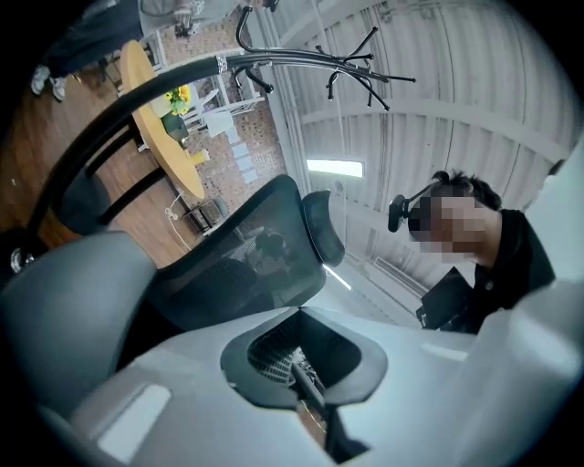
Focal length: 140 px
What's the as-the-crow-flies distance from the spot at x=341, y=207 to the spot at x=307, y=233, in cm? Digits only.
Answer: 207
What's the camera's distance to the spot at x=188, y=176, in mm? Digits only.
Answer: 541
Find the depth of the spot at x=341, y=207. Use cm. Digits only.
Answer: 235
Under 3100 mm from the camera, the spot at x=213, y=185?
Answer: Yes.
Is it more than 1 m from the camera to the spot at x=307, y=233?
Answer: No.
